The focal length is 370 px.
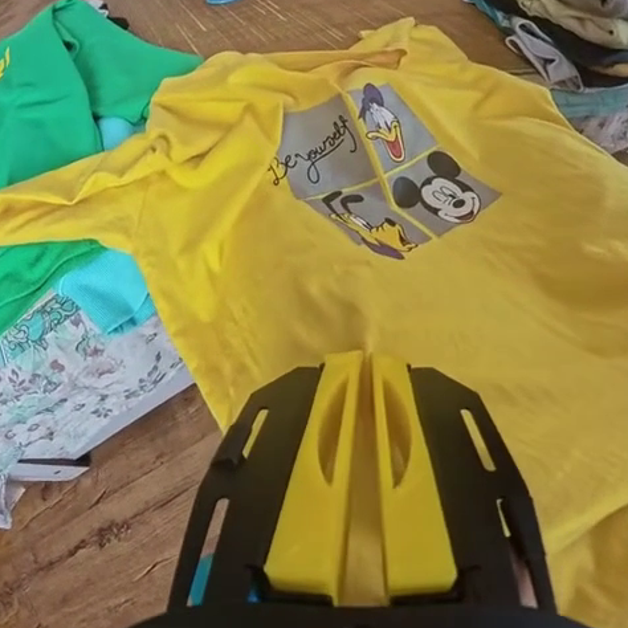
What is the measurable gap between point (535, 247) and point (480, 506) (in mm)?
293

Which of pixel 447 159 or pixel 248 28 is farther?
pixel 248 28

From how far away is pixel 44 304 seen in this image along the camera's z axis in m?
0.328

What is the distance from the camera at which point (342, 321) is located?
246 mm

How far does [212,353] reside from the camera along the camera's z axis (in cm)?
29.6

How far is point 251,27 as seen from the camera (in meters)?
0.504

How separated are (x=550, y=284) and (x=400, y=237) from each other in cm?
13.5

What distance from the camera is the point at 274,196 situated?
0.343 meters

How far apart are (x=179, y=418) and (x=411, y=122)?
81.4cm

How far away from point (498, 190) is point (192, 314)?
0.313 m

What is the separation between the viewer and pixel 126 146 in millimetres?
317

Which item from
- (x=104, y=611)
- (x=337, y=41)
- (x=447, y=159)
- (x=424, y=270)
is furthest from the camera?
(x=104, y=611)

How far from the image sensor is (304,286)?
0.900 ft

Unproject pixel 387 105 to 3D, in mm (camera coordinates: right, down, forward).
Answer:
(75, -235, 380)

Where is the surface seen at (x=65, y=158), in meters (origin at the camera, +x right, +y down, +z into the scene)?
(-0.281, -0.175, 0.355)

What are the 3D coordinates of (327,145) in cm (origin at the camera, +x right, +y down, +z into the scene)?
(1.0, -17.1, 36.1)

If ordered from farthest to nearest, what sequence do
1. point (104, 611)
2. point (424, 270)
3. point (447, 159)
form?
point (104, 611), point (447, 159), point (424, 270)

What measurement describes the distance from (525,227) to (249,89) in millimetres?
294

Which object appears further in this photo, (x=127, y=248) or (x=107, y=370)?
(x=107, y=370)

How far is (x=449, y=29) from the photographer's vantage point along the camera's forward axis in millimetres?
500

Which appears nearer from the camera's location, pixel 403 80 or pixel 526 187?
pixel 526 187

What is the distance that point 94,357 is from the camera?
439 mm

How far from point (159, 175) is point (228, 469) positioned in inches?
12.42
